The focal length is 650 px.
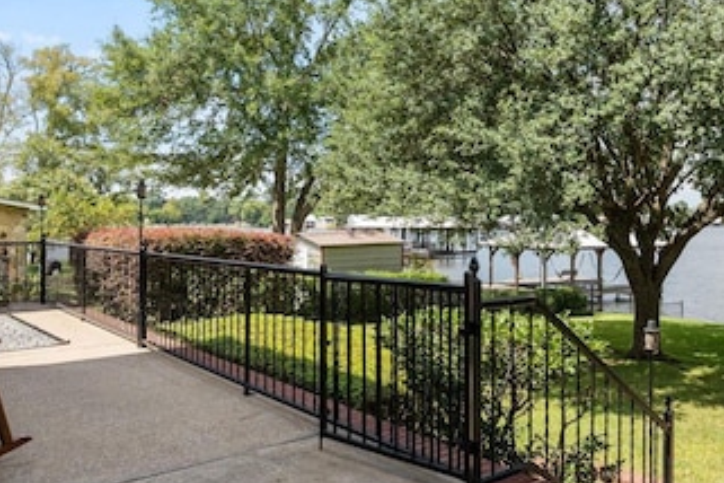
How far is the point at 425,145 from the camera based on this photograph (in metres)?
9.93

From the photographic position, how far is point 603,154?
949 cm

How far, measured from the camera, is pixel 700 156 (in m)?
8.42

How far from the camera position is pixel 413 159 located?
10448 millimetres

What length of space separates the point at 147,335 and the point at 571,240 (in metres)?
5.52

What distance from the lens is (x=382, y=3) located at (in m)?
10.9

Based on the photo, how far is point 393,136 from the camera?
10430 mm

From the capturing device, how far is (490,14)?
9012 millimetres

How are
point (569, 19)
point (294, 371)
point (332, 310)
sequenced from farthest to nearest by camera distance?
point (569, 19), point (294, 371), point (332, 310)

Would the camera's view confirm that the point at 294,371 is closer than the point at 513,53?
Yes

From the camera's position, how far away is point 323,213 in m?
16.2

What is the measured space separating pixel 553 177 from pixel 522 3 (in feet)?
8.45

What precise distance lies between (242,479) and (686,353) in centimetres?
1088

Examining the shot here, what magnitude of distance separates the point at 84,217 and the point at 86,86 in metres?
9.72

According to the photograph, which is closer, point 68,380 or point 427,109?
point 68,380

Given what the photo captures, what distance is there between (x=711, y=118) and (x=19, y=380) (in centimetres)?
779

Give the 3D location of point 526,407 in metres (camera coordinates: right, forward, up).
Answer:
(1.13, 4.37, -1.12)

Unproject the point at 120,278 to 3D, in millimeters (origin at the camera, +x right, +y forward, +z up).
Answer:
(-3265, 9583, -493)

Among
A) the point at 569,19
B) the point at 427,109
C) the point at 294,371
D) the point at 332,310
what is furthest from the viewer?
the point at 427,109

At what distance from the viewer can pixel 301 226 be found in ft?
72.3

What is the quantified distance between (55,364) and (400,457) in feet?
13.2

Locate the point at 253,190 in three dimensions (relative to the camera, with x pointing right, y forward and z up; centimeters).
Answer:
(-328, 2115, 163)

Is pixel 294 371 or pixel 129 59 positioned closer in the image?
pixel 294 371
